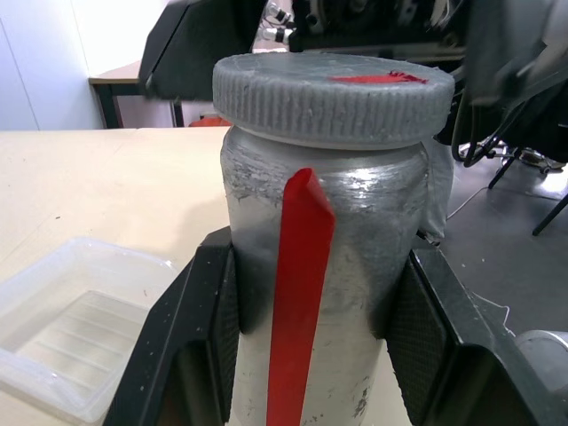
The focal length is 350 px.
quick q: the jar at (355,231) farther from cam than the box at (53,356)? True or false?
False.
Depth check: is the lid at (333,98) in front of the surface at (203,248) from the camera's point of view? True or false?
True.
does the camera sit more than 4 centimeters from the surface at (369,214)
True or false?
True.
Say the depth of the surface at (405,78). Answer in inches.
2.5 inches.
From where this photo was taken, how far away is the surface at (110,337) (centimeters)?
23.7 centimeters.
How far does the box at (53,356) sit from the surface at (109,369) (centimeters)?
4.1 centimeters.
